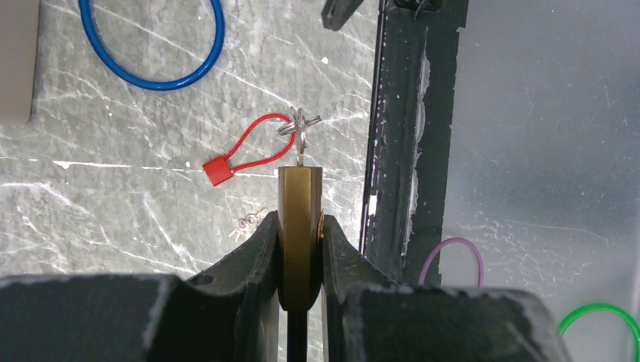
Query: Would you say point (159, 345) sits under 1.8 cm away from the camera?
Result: no
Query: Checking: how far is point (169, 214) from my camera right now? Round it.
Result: 46 cm
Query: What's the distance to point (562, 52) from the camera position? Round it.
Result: 51 cm
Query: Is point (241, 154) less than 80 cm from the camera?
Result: yes
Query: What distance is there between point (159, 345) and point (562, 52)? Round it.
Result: 66 cm
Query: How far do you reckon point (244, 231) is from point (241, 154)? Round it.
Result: 11 cm
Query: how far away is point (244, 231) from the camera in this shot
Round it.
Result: 47 cm
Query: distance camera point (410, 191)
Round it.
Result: 49 cm
